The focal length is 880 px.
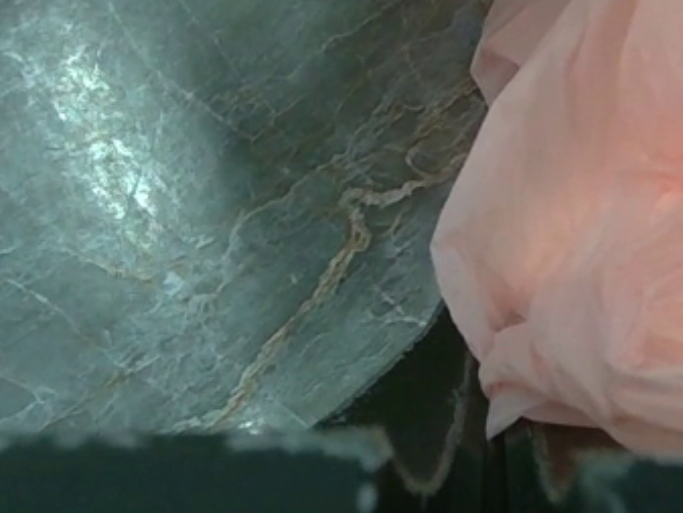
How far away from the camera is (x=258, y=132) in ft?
0.512

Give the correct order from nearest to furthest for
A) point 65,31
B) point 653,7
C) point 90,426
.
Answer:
1. point 653,7
2. point 65,31
3. point 90,426

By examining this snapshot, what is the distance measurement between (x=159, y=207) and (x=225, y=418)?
4.1cm

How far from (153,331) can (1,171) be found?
1.44 inches

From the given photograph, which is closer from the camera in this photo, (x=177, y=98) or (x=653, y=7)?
(x=653, y=7)

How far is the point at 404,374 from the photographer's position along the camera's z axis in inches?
3.82

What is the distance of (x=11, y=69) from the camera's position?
5.92 inches

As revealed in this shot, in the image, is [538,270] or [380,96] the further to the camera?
[380,96]

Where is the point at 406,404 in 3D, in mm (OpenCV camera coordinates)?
(7, 14, 88)

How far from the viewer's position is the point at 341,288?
0.166 meters

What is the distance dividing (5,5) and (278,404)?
8.3cm

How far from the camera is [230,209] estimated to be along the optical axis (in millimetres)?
160

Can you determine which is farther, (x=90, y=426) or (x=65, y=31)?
(x=90, y=426)

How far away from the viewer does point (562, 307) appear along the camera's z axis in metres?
0.114

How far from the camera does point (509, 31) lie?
0.498ft

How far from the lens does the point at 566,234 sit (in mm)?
121

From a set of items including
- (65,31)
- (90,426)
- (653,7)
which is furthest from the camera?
(90,426)

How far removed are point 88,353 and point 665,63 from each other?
110mm

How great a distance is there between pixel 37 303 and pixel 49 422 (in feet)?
0.073

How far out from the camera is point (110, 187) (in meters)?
0.157

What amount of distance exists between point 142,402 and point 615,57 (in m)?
0.104

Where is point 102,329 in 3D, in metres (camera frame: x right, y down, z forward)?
(-0.040, 0.012, 0.165)

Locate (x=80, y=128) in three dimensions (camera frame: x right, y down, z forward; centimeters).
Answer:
(-4.2, -2.1, 15.4)
